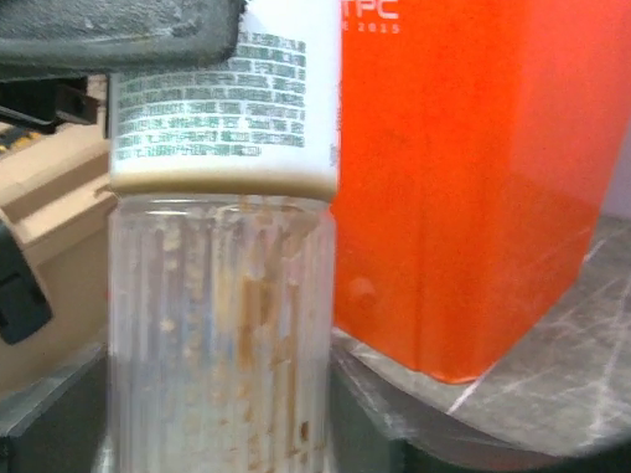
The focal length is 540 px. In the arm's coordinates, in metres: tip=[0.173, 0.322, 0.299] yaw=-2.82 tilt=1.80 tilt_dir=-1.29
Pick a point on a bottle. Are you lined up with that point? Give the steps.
Bottle: pixel (223, 130)
Where the gripper would land if lowered straight down: (218, 356)
Gap right in the picture ≈ 0.017 m
Gap up in the picture ≈ -0.007 m, ignoring height (the point only appears above the landing spot because of the viewpoint)
Picture right, in the arm's axes = (cos(yaw), sin(yaw)) = (cos(-2.82), sin(-2.82)) = (-0.949, -0.316)
Picture up, in the arm's axes = (-sin(yaw), cos(yaw)) = (0.316, -0.949)
Move = gap right · picture right + gap up · picture up = 0.017 · (-0.949, -0.316) + (-0.007) · (0.316, -0.949) = (-0.018, 0.001) m
Goal = tip + move = (0.173, 0.322) + (-0.018, 0.001) = (0.155, 0.323) m
Length of the move = √((-0.018)² + 0.001²) = 0.018 m
Lined up (within 0.02 m)? 0.018 < 0.02, so yes
